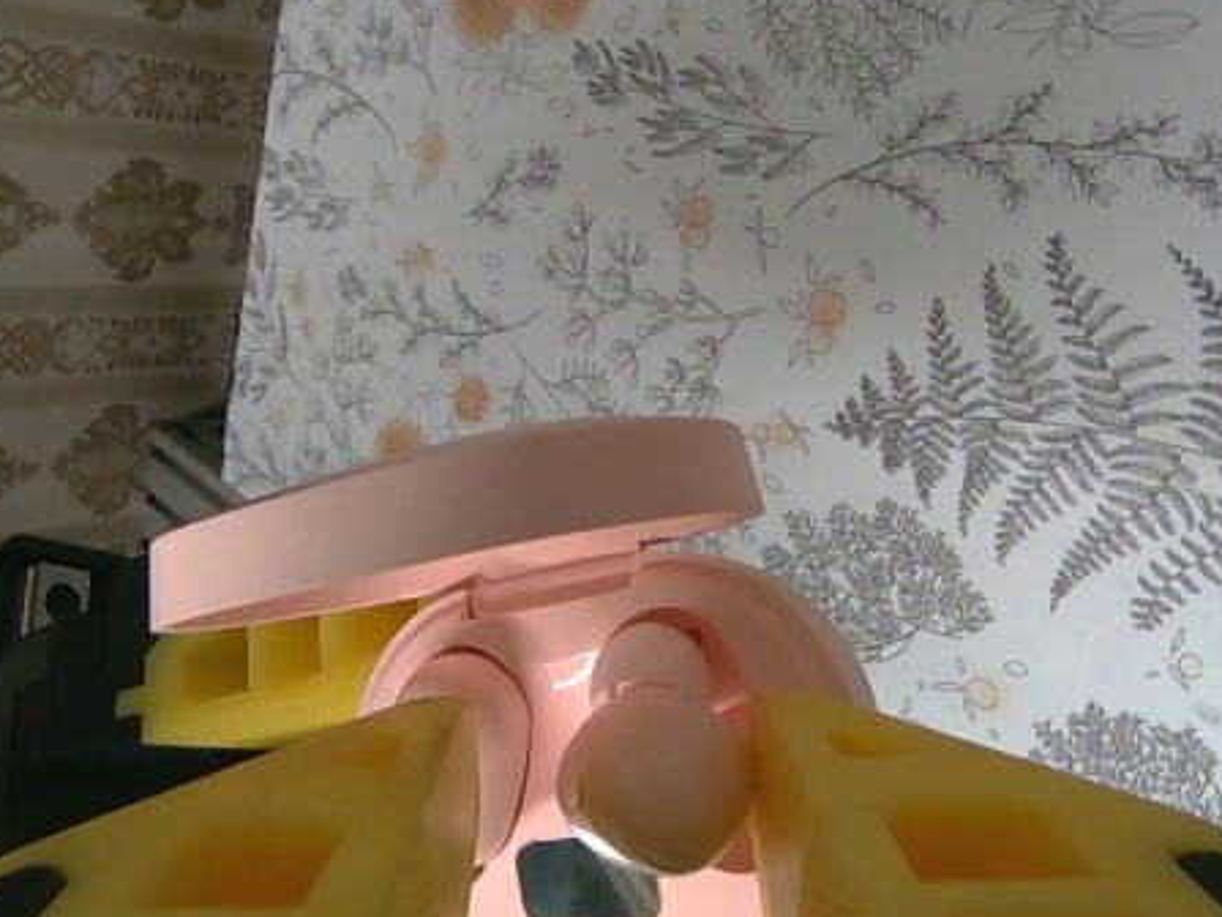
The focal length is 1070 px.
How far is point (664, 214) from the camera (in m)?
0.372
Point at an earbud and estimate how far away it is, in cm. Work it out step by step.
Pixel: (656, 770)
Edge pixels: (584, 722), (748, 782)
Size in pixels = sqrt((748 - 584)^2 + (782 - 722)^2) = 175 px
Real size: about 1.4 cm
Depth = focal length * real size / size in pixels = 1070 * 1.4 / 175 = 8.6 cm
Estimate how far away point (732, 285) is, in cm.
35.6
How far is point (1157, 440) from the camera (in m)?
0.273
